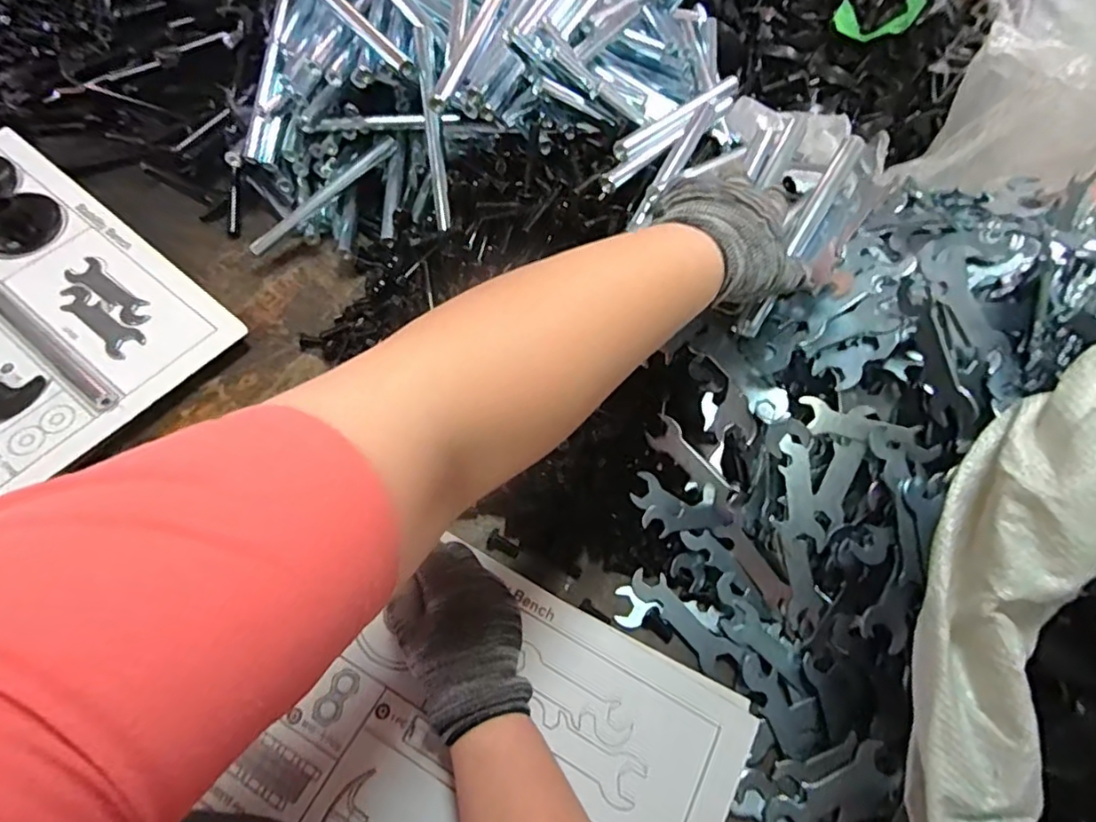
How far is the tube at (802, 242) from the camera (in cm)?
42.6
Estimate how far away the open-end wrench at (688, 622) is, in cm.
44.9
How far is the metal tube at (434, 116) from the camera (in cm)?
52.5
